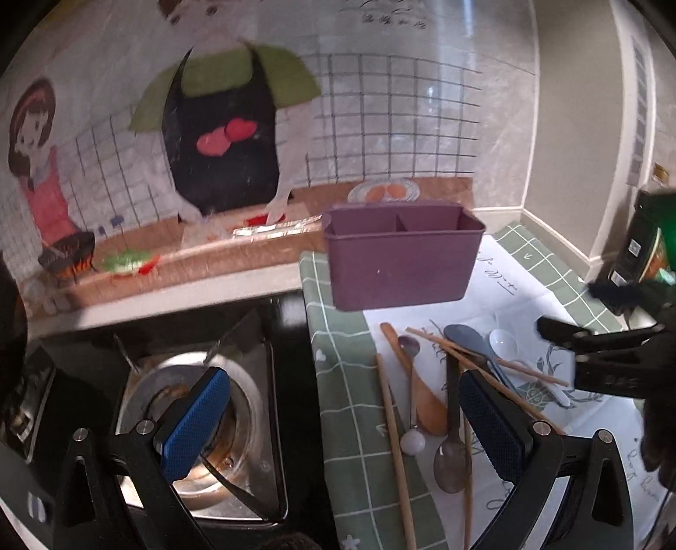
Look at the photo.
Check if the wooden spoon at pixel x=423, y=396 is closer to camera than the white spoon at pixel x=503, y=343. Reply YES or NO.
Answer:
YES
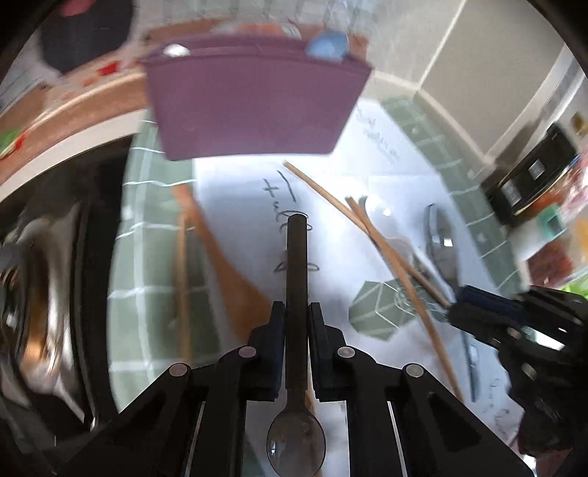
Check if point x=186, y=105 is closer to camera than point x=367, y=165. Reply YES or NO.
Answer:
YES
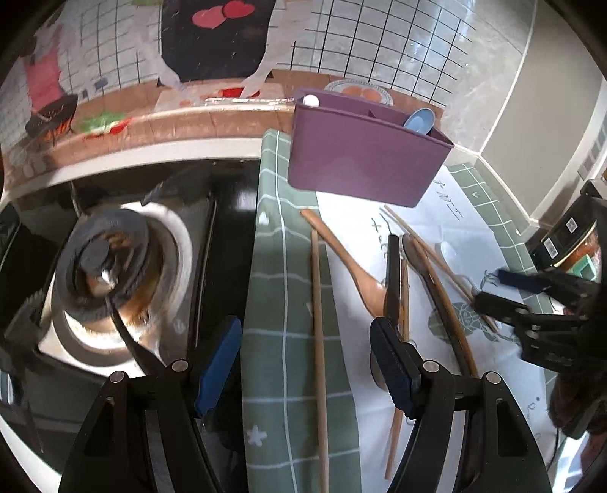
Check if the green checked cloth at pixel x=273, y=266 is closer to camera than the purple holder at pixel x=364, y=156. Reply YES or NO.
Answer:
YES
